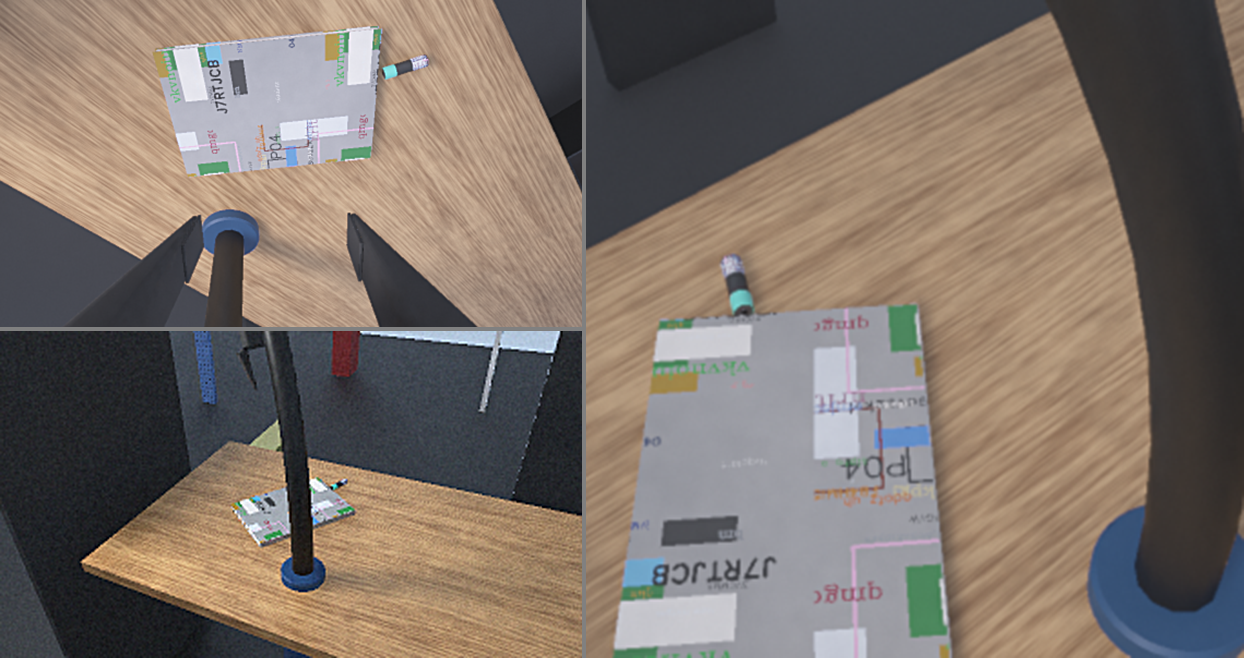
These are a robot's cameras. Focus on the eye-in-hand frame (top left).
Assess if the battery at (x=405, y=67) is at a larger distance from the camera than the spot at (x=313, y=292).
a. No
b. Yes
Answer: a. No
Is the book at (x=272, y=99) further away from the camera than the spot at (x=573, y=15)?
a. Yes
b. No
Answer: b. No
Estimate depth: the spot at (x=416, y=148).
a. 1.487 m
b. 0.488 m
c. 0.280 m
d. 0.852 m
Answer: b. 0.488 m
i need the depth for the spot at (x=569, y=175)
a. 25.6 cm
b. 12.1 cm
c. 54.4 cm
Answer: c. 54.4 cm
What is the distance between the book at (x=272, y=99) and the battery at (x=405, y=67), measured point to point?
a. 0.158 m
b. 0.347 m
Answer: a. 0.158 m
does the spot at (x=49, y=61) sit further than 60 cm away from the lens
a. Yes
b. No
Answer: b. No
